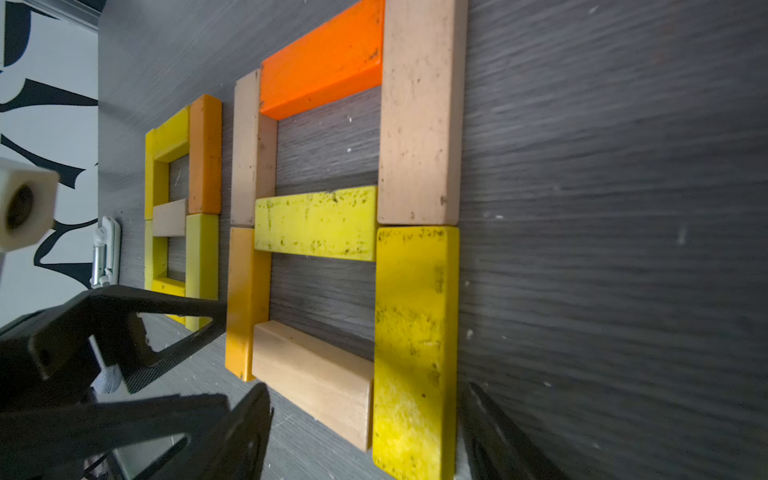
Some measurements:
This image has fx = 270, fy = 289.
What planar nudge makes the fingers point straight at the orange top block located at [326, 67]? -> Correction is 2.3 cm to the left and 10.0 cm up.
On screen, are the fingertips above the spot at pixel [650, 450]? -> Yes.
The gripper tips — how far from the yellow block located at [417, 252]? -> 5.0 cm away.
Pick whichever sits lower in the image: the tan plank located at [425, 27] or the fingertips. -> In the image, the fingertips appear lower than the tan plank located at [425, 27].
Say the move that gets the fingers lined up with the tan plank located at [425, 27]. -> Approximately 1.9 cm to the right and 10.9 cm up.
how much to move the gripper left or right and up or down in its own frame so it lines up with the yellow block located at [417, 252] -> To line the gripper up with the yellow block located at [417, 252] in its own frame, it should move 1.6 cm to the right and 4.1 cm up.
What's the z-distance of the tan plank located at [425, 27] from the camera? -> It's about 9.7 cm away.
